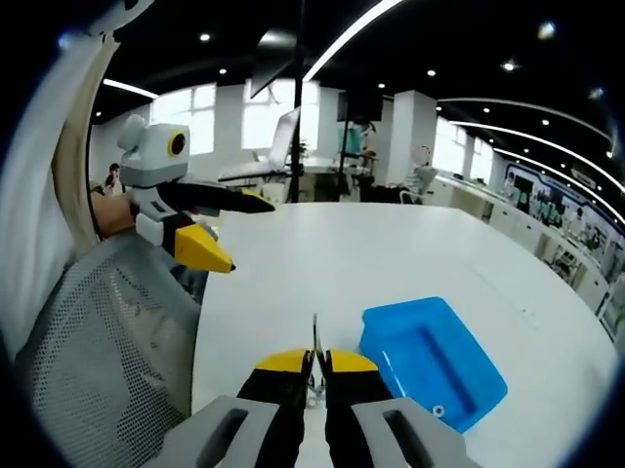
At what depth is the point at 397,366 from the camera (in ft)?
0.657

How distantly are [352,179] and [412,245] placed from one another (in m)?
1.841

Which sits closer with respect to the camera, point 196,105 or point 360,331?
point 360,331

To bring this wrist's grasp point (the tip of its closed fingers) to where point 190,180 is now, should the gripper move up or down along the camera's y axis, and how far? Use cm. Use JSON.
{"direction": "up", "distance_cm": 14.2}

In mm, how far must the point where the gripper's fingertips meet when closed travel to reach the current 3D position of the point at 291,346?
121

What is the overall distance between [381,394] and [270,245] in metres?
0.409

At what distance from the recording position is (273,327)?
0.828 feet

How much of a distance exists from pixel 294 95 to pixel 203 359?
936 mm

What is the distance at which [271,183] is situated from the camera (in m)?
0.618

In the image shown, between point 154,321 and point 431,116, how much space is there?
15.046ft

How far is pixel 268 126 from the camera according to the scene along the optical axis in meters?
3.487

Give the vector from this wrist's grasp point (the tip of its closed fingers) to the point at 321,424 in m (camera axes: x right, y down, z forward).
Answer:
(0.002, 0.105, 0.018)

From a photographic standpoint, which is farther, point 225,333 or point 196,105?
point 196,105

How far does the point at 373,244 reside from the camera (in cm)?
47.9

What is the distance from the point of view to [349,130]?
1.601 metres

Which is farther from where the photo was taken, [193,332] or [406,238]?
[406,238]

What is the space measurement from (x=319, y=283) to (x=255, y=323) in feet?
0.424

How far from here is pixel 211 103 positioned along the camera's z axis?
2943 mm

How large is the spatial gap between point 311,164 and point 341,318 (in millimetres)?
2228

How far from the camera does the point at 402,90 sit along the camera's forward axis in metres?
3.038

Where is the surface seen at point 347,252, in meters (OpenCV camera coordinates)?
(0.068, 0.004, 0.438)

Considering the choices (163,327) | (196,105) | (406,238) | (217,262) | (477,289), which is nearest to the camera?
(217,262)

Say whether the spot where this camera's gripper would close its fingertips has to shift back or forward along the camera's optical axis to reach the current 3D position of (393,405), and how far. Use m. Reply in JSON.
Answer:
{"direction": "back", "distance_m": 0.076}

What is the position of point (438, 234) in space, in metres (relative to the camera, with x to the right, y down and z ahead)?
(0.399, -0.050, 0.579)

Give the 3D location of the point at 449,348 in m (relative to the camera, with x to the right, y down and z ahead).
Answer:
(0.169, 0.124, 0.197)

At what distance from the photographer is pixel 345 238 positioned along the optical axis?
0.498 meters

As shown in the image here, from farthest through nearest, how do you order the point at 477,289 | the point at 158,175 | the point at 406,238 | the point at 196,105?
the point at 196,105 > the point at 406,238 > the point at 477,289 > the point at 158,175
